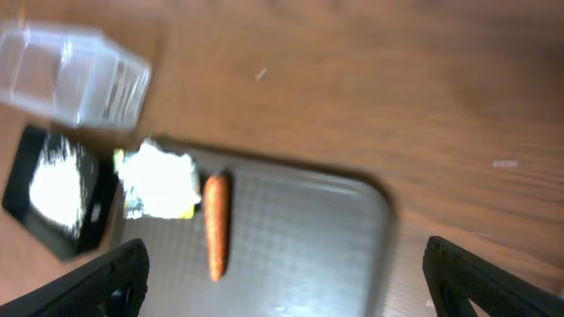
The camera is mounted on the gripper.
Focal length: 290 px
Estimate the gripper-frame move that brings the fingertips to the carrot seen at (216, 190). left: 8.2 cm, then down: 11.8 cm, then forward: 24.0 cm
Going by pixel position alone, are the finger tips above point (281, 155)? no
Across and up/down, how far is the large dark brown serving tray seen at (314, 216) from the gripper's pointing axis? right: 3.9 cm, then down: 12.9 cm
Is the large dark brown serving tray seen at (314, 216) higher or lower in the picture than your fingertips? higher
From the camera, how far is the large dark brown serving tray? 33.2 cm
